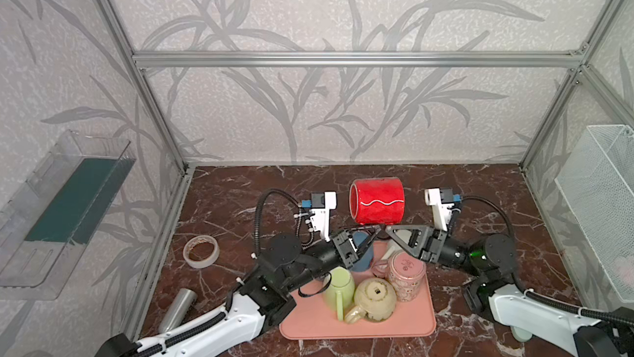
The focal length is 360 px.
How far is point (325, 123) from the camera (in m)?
1.167
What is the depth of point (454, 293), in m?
0.944
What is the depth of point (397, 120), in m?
1.156
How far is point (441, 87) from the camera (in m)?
1.069
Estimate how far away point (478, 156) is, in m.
1.278
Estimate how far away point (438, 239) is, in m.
0.652
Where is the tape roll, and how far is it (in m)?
(208, 261), 0.987 m
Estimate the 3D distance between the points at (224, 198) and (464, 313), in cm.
77.6
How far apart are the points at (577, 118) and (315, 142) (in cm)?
78.7
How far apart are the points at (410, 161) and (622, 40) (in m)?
0.642
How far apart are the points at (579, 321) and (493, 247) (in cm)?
16.3
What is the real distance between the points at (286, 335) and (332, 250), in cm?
34.0
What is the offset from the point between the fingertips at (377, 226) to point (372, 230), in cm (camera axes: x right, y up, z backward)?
-1.0, -0.6, 0.9
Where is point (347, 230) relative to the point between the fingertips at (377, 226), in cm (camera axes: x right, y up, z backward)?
-5.8, -0.4, 3.6
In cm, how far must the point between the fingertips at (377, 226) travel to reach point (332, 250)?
10.5
